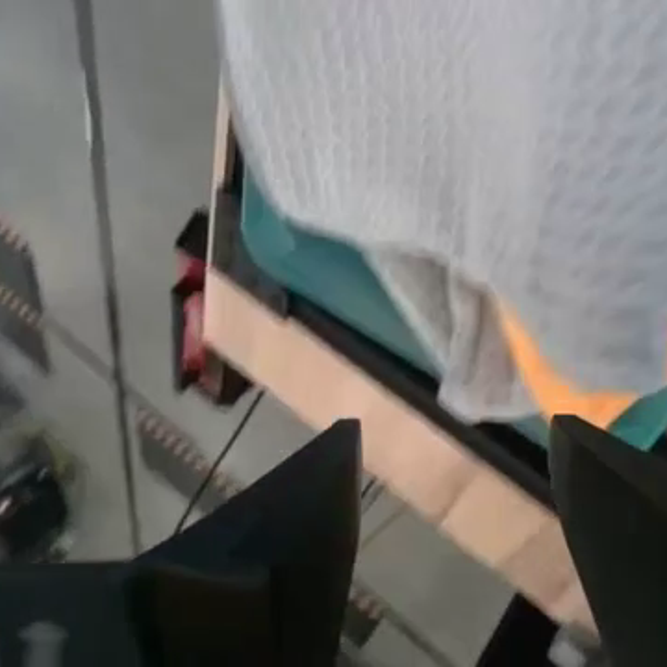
**Question:** Which way must you shift to be aligned with the pale grey towel at column 541, row 167: left or right?
**Answer:** Right.

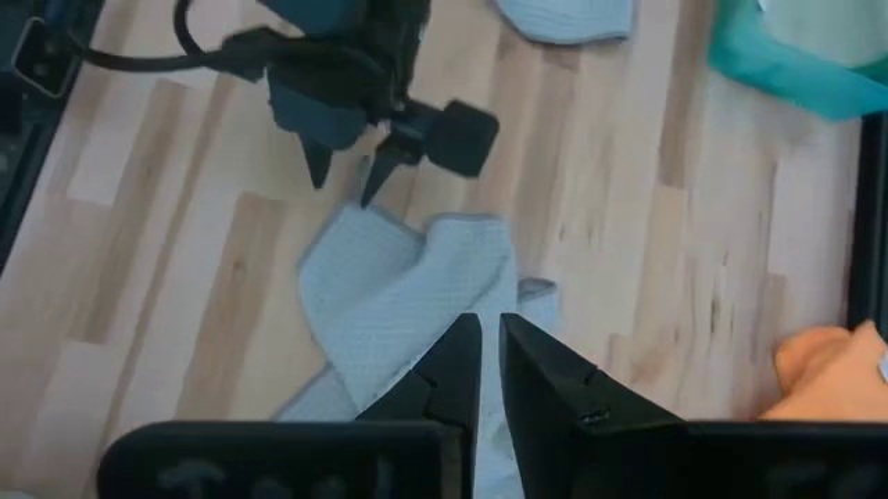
**Question:** Which way must you shift to be aligned with the pale grey towel at column 404, row 312: left or right?
**Answer:** Left.

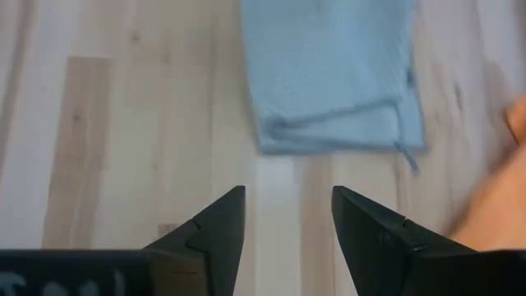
**Question:** Which way must you shift to be aligned with the folded towel at column 334, row 74: left or right?
**Answer:** Right.

